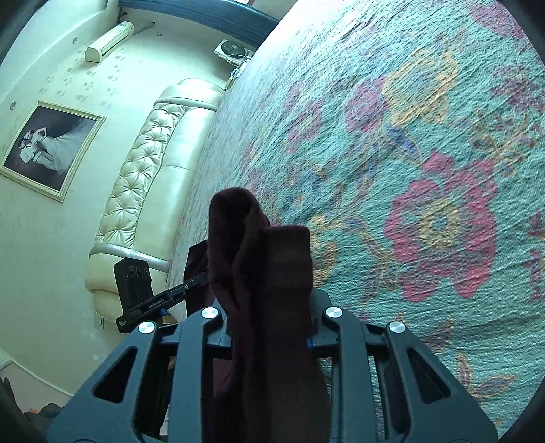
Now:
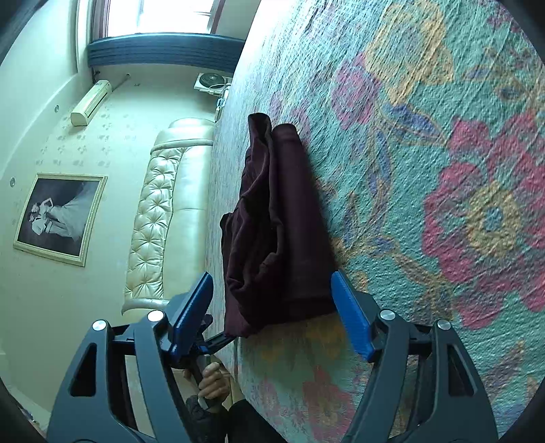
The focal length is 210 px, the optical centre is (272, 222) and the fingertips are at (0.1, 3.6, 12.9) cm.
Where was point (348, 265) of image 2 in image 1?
[322, 236]
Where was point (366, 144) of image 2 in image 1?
[362, 148]
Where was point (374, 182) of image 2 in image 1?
[361, 178]
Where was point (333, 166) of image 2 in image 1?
[330, 156]
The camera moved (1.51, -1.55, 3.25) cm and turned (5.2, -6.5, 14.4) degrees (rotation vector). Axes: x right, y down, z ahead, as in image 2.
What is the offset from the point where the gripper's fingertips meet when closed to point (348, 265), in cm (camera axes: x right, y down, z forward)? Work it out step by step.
Same point in image 1: (322, 236)
Lens distortion: too large to triangulate
Depth by eye ~ 13.2 cm
Right of the camera ~ 5.1 cm
Down from the camera ~ 2.9 cm
Offset = (right, down, depth) - fingertips = (5.1, 2.9, 13.2) - (0.1, 3.6, 12.9) = (5.0, -0.7, 0.3) cm
Is that point where the fingertips would close? maybe
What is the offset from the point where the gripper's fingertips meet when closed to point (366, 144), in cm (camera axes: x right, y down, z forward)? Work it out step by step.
Same point in image 1: (362, 148)
Lens distortion: too large to triangulate
Depth by eye ~ 12.0 cm
Right of the camera ~ 6.1 cm
Down from the camera ~ -5.1 cm
Offset = (right, down, depth) - fingertips = (6.1, -5.1, 12.0) - (0.1, 3.6, 12.9) = (6.0, -8.7, -0.9) cm
Is that point where the fingertips would close? no
